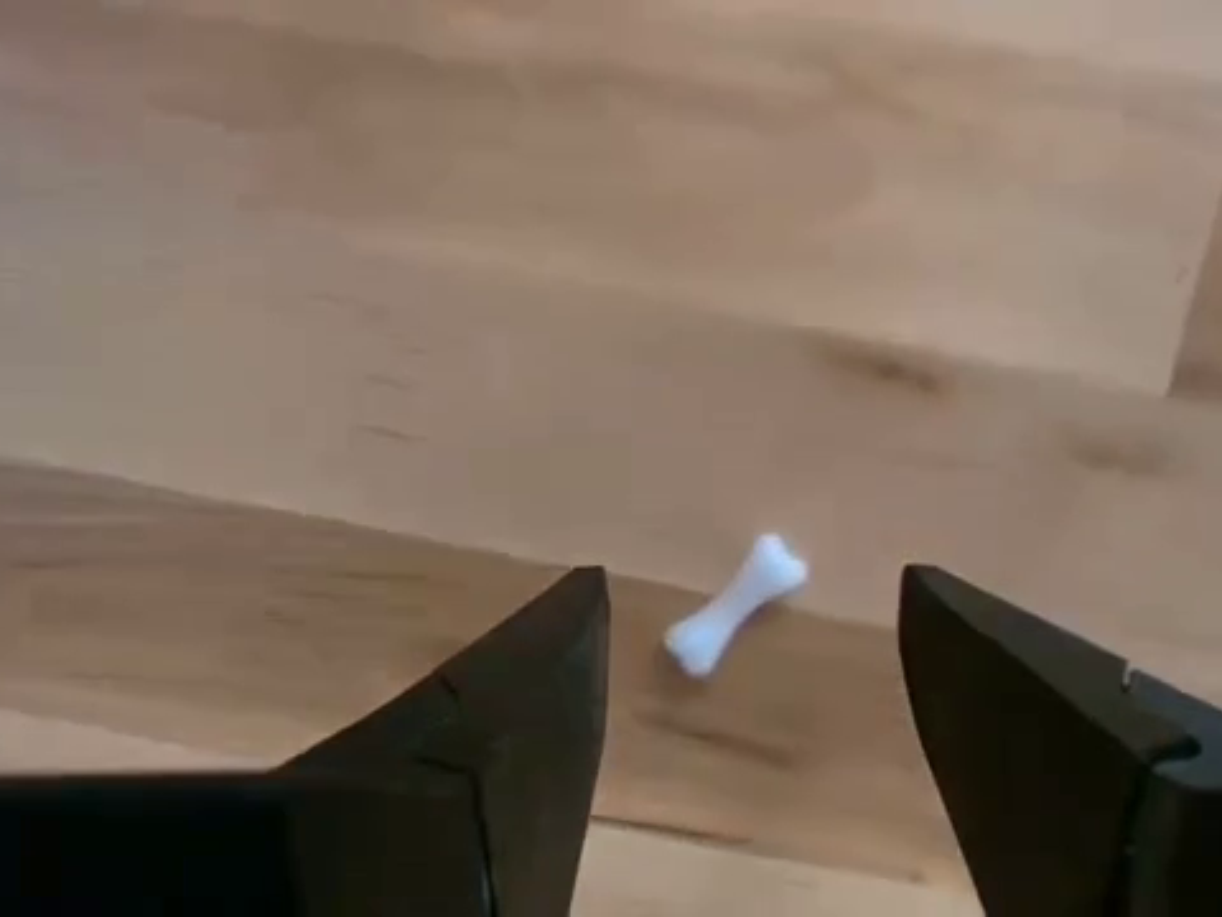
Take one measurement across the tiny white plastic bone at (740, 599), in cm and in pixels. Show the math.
Real span: about 2.6 cm
Endpoints: (677, 663), (790, 550)
Apparent span = sqrt((790 - 677)^2 + (663 - 550)^2) = 160 px
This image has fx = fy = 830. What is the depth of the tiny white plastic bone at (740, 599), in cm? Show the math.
Depth = focal length * real span / apparent span = 830 * 2.6 / 160 = 13.5 cm
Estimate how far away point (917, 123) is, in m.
0.120
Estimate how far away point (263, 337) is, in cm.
12.8
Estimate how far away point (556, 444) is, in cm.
12.9
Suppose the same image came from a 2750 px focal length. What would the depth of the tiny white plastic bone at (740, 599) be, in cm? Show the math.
Depth = focal length * real span / apparent span = 2750 * 2.6 / 160 = 44.7 cm
